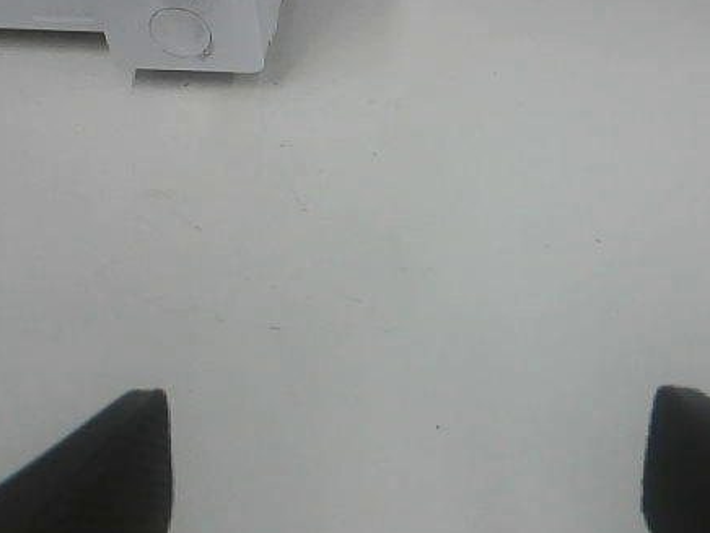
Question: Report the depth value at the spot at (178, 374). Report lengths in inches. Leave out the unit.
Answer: 16.1

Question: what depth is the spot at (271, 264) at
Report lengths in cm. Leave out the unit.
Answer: 44.9

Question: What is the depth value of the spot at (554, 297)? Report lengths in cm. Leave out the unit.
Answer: 43.3

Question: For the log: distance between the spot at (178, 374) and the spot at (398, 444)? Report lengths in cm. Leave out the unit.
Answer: 11.4

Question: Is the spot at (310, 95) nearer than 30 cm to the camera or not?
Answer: No

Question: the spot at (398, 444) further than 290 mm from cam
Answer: Yes

